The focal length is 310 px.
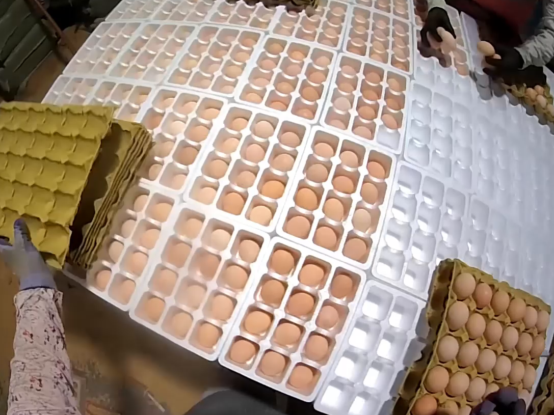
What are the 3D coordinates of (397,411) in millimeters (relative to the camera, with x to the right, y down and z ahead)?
(235, 328, 427)

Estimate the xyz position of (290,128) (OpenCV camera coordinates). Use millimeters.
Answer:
(34, -164, 646)

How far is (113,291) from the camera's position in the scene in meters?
0.53

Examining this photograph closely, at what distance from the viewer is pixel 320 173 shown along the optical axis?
2.005 feet

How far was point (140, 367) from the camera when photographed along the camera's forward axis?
4.007 feet

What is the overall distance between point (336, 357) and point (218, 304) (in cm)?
23.9

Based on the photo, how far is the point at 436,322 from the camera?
465 millimetres

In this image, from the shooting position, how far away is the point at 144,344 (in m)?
1.25

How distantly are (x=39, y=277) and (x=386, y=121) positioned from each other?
70.8cm

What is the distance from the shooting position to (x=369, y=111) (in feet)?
2.14

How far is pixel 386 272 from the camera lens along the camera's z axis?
56.7 centimetres

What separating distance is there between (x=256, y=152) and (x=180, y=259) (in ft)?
0.86

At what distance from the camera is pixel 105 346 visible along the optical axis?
1.22 m

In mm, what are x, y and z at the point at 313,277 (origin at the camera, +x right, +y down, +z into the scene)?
(70, 127, 572)

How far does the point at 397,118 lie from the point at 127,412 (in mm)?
1571

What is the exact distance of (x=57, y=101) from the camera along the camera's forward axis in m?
0.67
